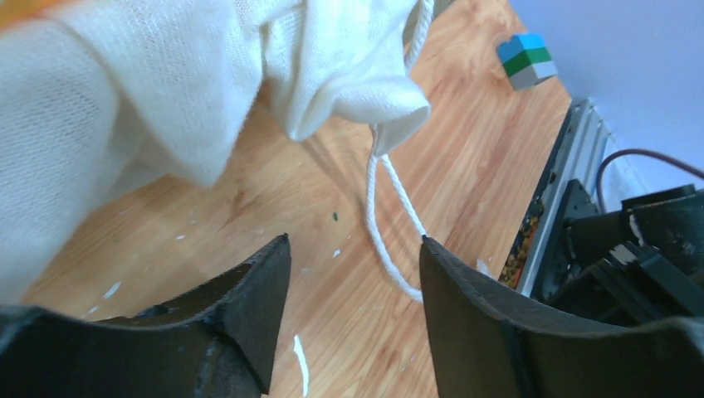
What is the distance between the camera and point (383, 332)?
24.6 cm.

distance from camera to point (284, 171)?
23.6 cm.

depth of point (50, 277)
15.6 cm.

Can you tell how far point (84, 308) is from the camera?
16.0 cm.

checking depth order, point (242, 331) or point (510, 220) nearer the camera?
Point (242, 331).

